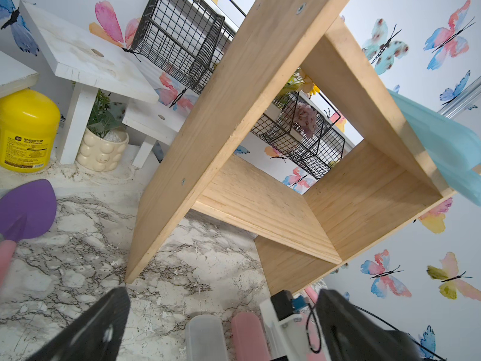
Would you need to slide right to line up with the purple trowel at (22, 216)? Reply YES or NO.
NO
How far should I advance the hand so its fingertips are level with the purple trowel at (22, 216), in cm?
19.2
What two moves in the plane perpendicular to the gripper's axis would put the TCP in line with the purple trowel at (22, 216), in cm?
left 30.5, down 9.1
